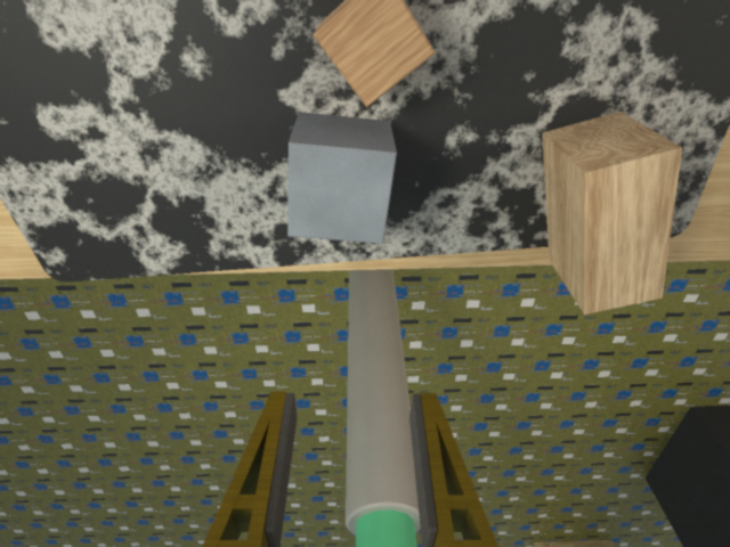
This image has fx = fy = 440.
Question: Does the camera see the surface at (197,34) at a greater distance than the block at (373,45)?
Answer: Yes.

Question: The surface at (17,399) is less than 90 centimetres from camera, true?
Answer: No.

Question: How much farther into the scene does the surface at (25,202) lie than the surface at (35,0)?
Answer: About 6.4 centimetres.

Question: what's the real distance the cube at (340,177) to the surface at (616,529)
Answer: About 259.7 centimetres.

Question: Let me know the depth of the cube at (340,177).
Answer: About 22.5 centimetres.

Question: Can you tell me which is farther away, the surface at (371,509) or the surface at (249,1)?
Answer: The surface at (371,509).

